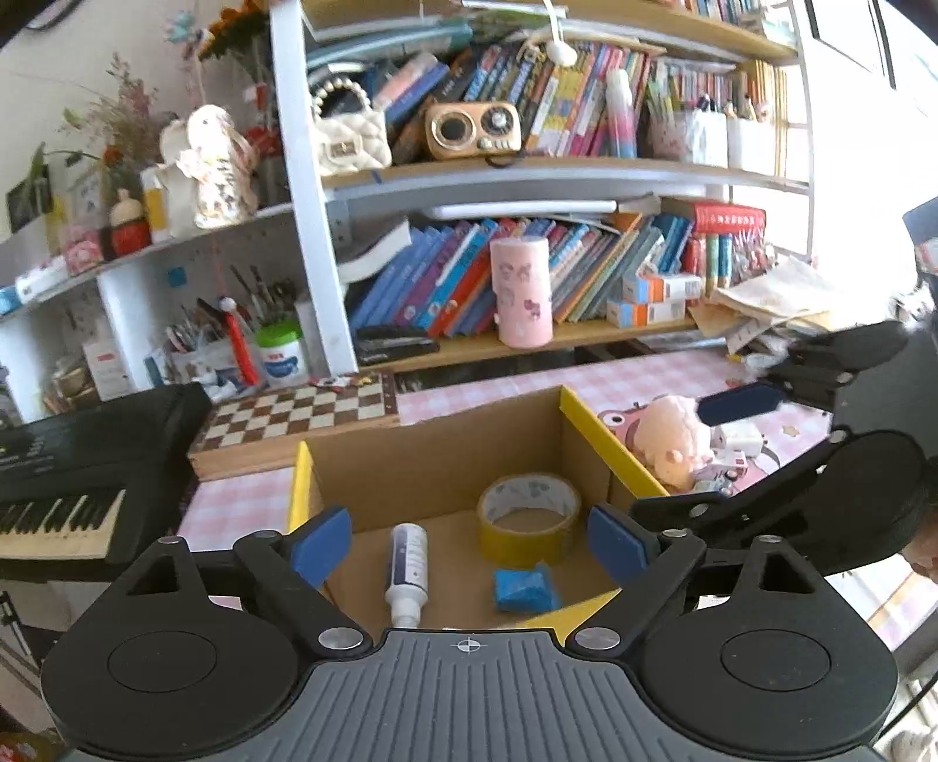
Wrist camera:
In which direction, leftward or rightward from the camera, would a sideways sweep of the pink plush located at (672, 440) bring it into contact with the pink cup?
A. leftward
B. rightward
A
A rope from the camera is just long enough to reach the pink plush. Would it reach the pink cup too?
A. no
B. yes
A
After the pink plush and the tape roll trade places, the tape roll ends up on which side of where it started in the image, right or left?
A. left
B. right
B
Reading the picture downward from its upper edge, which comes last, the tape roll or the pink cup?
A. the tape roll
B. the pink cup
A
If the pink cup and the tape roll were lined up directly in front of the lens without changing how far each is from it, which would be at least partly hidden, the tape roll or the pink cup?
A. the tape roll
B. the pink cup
B
